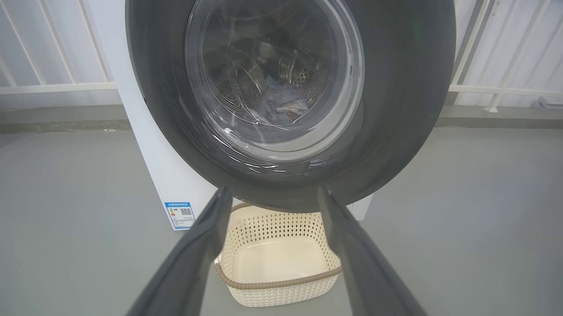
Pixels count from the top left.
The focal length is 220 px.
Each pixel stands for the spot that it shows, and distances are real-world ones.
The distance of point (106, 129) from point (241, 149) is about 41.7 inches.
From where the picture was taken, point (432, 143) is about 45.0 inches away.
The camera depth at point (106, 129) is 43.4 inches.
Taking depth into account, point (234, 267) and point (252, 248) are 2.8 inches apart.
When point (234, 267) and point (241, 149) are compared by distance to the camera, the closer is point (241, 149).
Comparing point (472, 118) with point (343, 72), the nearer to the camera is point (343, 72).
